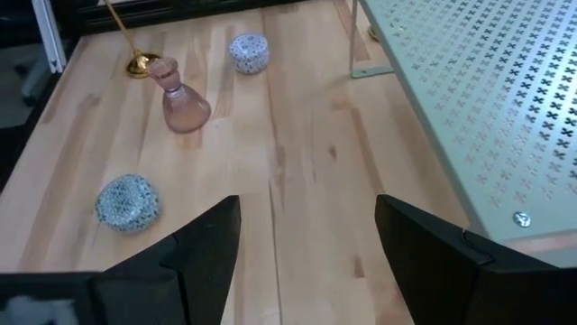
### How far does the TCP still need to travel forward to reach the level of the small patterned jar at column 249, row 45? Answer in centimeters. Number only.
38.8

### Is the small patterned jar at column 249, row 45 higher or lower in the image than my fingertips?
Higher

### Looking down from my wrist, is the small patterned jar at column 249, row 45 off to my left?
Yep

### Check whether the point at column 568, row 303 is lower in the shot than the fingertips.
Yep

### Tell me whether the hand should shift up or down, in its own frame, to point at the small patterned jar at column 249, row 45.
up

